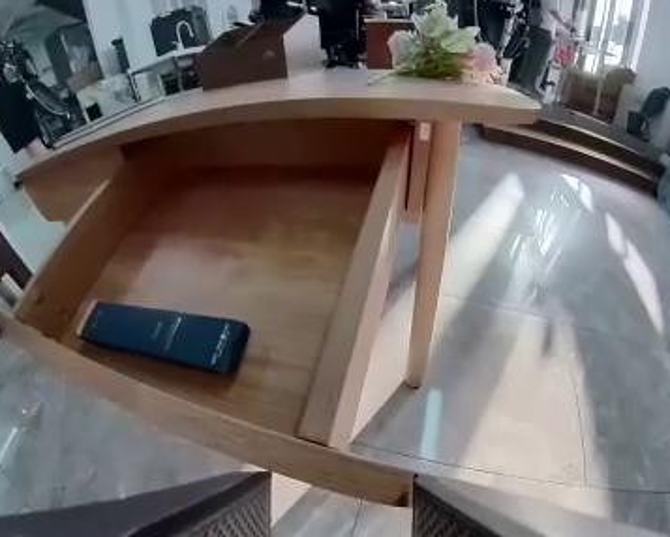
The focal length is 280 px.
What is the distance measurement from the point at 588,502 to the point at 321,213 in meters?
0.620

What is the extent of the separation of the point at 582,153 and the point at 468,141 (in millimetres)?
830

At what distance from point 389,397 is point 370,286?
391 millimetres

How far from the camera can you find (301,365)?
193 millimetres

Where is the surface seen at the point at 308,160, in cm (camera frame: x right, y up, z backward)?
(-3.2, 13.2, -34.9)

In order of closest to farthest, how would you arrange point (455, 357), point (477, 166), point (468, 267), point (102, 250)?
point (102, 250)
point (455, 357)
point (468, 267)
point (477, 166)

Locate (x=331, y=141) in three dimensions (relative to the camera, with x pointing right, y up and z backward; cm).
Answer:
(-0.5, 14.6, -32.7)

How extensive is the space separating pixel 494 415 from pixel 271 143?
1.820ft

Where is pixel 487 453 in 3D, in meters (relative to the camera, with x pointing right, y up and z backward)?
(0.258, -0.297, -0.370)

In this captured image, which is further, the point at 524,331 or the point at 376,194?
the point at 524,331

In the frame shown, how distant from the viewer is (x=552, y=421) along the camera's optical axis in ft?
1.301

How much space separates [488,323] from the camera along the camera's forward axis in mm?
587

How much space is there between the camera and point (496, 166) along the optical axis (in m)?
1.382

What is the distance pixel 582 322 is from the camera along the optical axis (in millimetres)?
576

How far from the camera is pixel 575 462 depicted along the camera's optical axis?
329 millimetres

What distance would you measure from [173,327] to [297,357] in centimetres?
10.2

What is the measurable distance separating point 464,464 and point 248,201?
49.6 centimetres

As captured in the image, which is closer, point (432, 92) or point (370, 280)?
point (370, 280)

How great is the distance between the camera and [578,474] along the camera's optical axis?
0.313 meters

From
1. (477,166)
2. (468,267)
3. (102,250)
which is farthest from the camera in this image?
(477,166)

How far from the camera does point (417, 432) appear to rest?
0.411m

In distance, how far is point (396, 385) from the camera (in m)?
0.483
